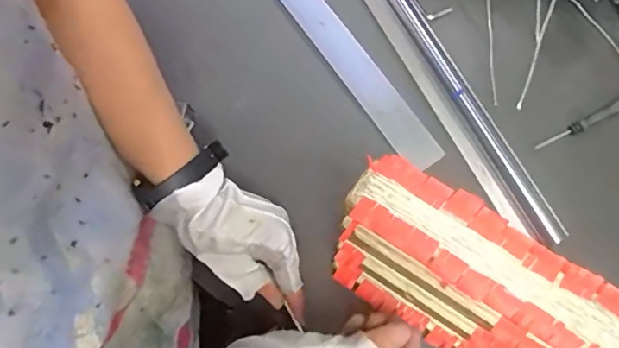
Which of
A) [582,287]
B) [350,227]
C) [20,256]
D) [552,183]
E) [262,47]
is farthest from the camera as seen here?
[262,47]

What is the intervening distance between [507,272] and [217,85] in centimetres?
35.8

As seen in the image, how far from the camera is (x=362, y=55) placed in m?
0.534

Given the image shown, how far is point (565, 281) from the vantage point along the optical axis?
0.330 m

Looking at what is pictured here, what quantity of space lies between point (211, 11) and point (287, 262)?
0.313 meters

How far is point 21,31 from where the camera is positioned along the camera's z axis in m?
0.256

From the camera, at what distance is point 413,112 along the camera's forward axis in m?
0.512

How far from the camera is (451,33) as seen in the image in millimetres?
557

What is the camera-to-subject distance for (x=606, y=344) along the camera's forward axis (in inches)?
12.47

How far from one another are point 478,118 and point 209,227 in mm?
255

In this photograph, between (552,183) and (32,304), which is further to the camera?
(552,183)

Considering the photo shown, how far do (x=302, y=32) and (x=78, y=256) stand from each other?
33.3 centimetres

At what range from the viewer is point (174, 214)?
1.332 feet

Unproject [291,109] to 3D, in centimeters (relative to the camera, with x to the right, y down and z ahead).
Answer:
(-1.7, -6.6, 54.4)

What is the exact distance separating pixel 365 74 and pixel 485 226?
9.23 inches

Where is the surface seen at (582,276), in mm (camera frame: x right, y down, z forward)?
(178, 67, 329)

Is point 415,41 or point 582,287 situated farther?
point 415,41

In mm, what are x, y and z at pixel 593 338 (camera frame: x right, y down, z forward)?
(181, 105, 319)

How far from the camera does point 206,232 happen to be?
40.7 cm

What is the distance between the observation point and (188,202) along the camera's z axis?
0.397 m

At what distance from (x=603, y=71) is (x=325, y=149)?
11.59 inches

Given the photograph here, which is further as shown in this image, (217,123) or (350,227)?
(217,123)

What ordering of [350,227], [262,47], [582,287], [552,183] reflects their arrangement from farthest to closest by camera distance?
[262,47] > [552,183] > [350,227] > [582,287]
